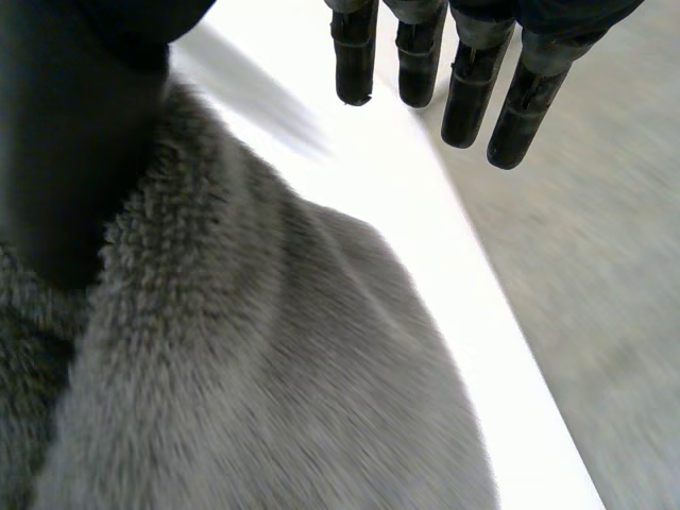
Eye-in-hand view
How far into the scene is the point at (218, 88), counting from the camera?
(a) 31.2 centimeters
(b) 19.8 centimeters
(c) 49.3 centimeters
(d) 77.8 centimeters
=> a
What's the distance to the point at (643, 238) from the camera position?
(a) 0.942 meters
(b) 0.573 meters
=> b
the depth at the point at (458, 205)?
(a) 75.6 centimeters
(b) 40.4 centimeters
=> a
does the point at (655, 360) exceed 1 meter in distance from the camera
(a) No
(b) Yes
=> a
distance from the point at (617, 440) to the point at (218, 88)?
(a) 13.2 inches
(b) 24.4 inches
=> b
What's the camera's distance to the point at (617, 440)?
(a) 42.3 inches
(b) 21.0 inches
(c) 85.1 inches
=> b
